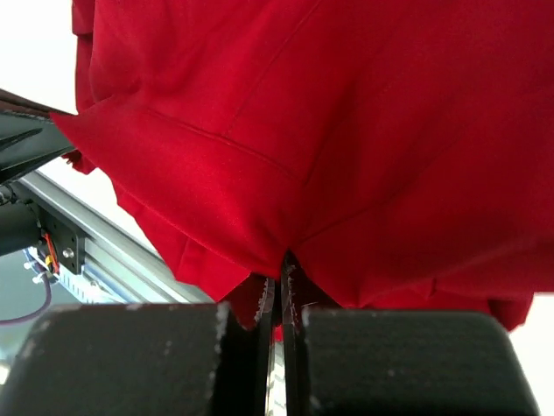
From the camera's viewpoint, the closer of point [178, 65] and point [423, 27] is point [423, 27].
By my estimate, point [283, 188] is 17 centimeters from the camera.
Looking through the camera, point [172, 181] is about 18 centimeters away.
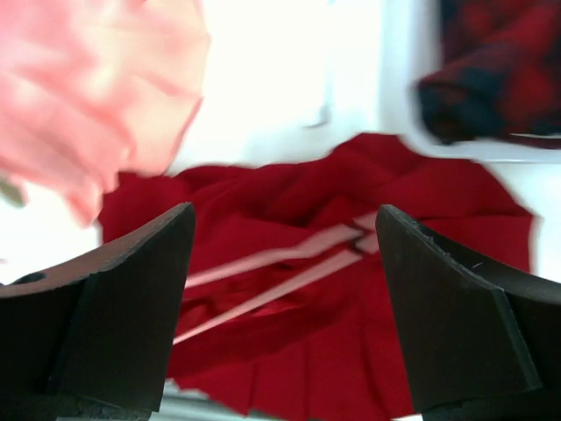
From the camera's viewpoint, the closer of point [96, 135] and point [399, 67] is point [399, 67].
By my estimate, point [392, 18] is 35 centimeters from the camera.
Looking through the camera, point [92, 224] is about 48 centimeters away.
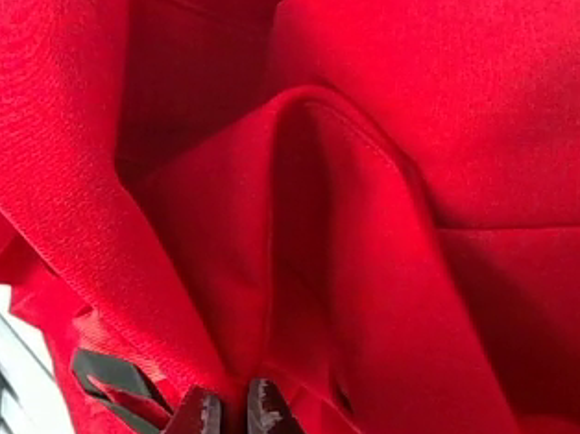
By my estimate, point [569, 301] is 16 centimeters from the camera.
Looking through the camera, point [575, 115] is about 16 centimeters away.
